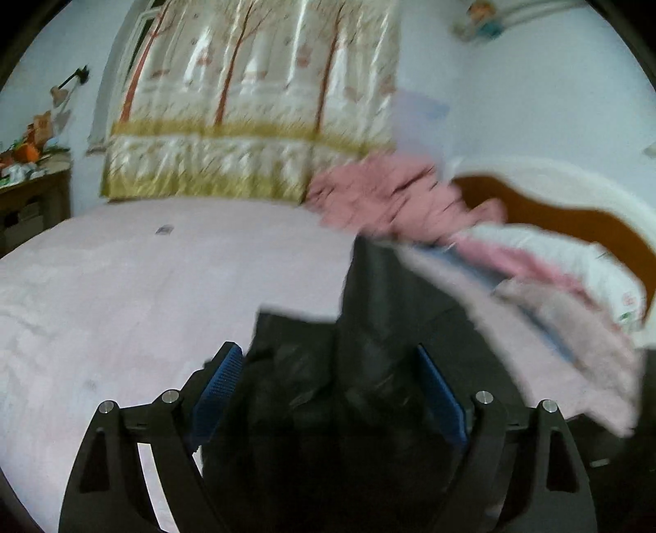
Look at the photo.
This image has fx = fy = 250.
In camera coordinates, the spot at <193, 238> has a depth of 25.6 in.
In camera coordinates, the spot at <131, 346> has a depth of 10.2 in.
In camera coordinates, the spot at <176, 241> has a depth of 23.8 in.
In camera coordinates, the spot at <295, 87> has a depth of 37.1 in.
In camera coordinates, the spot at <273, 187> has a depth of 47.1 in.
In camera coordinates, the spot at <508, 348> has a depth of 15.8 in.
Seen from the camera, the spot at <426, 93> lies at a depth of 45.6 in.
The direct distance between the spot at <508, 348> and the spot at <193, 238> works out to 32.9 in.
